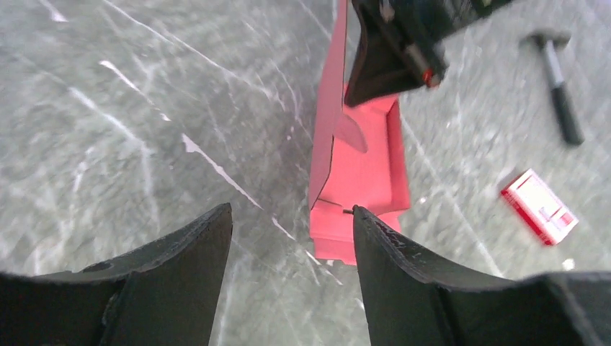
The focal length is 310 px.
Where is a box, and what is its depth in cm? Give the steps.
Position in the image: (540, 207)
Edges: (525, 221), (554, 194)
Apparent size = sqrt((554 - 525)**2 + (221 - 194)**2) = 40 px
Actual size ~ 4.2 cm
Distance = focal length * actual size / apparent size = 310 * 4.2 / 40 = 32.5 cm
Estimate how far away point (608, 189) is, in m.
0.35
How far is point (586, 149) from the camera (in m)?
0.36
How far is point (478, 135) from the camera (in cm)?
34.5
